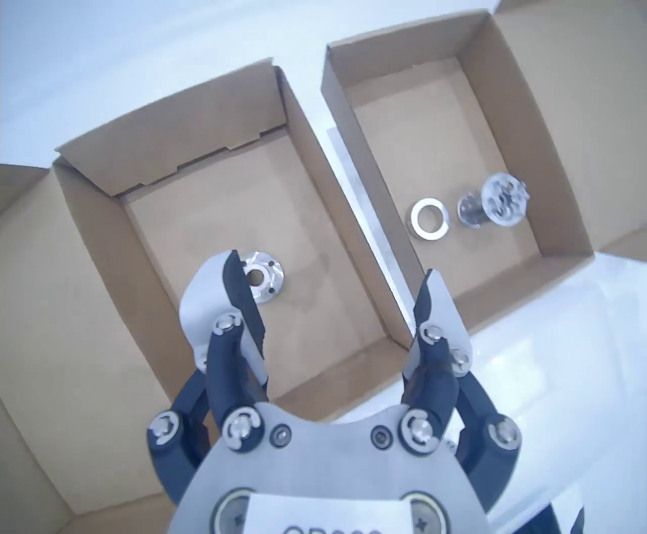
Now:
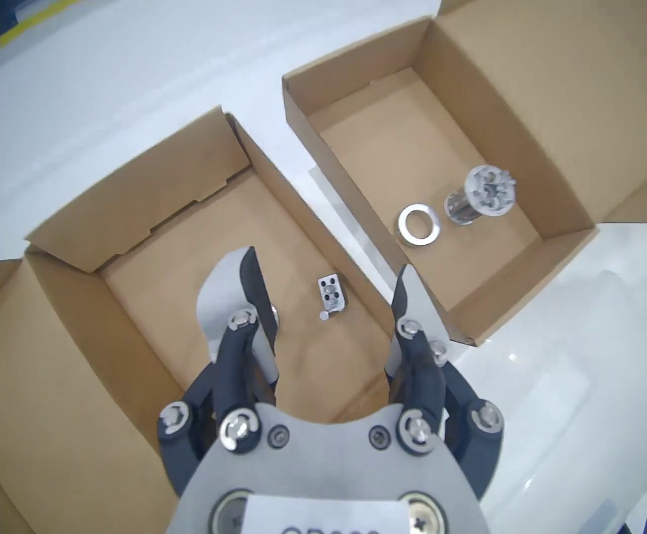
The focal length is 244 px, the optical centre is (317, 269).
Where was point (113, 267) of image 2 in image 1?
[135, 195]
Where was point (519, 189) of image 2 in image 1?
[531, 204]
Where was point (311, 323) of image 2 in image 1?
[313, 290]
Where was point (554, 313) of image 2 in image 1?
[534, 326]
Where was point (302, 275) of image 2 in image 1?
[312, 244]
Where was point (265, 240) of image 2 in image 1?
[283, 202]
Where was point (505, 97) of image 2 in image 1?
[540, 112]
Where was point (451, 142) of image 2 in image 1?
[479, 144]
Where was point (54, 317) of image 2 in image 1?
[75, 233]
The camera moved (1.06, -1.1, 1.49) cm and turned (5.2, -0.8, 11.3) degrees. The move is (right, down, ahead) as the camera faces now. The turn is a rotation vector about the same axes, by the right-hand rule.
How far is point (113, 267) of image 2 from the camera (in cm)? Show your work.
Match in image 1: (135, 195)
Lens distortion: too large to triangulate
Depth ≈ 24.5 cm
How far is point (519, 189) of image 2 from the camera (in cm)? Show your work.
Match in image 1: (531, 204)
Lens distortion: too large to triangulate
Depth ≈ 30.0 cm
